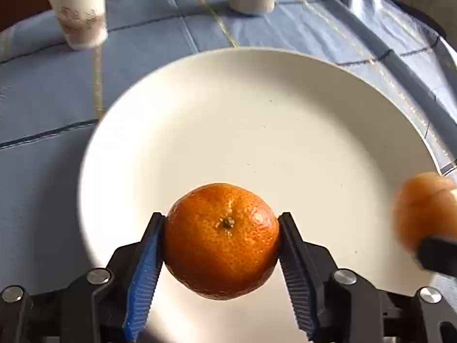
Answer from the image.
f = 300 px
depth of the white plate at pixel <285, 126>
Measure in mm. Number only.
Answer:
244
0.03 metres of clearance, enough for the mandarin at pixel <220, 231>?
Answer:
No.
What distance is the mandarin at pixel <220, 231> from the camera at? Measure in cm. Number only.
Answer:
10.0
